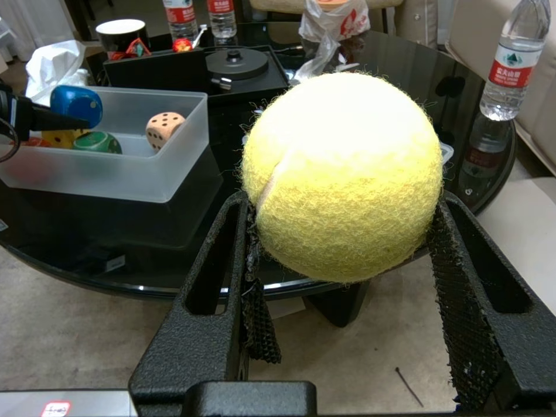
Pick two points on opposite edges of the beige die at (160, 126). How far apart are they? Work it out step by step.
Real span ≈ 5.6 cm
Edges: (148, 142), (173, 112)
Span in pixels = √((173 − 148)² + (142 − 112)²) = 39 px
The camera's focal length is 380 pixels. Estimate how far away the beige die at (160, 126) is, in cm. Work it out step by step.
Depth = focal length × real span ÷ span in pixels = 380 × 5.6 ÷ 39 = 54.6 cm
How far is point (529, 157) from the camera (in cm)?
113.0
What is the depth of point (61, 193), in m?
0.511
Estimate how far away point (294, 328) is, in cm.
80.0
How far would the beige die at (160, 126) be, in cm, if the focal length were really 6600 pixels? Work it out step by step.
Depth = focal length × real span ÷ span in pixels = 6600 × 5.6 ÷ 39 = 947.7 cm
